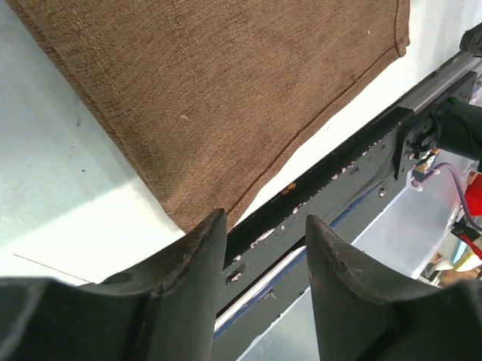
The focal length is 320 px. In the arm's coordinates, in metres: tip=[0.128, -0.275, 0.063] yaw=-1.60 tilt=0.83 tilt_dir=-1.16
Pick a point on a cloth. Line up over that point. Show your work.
Cloth: at (210, 80)
Where the gripper would land: (207, 183)
Offset right in the image ≈ 0.011 m
Offset up in the image ≈ 0.053 m
Image right, in the arm's axes = (cos(yaw), sin(yaw)) = (cos(-1.60), sin(-1.60)) = (-0.029, -1.000)
Image up, in the arm's axes = (-sin(yaw), cos(yaw)) = (1.000, -0.029)
Move = offset right × image right + offset up × image up = 0.011 × (-0.029, -1.000) + 0.053 × (1.000, -0.029) = (0.053, -0.013) m
Target = tip + move = (0.128, -0.275) + (0.053, -0.013) = (0.181, -0.288) m
Distance to move = √(0.053² + (-0.013)²) = 0.055 m
Lined up to begin with (within 0.02 m)? 0.055 ≥ 0.02, so no
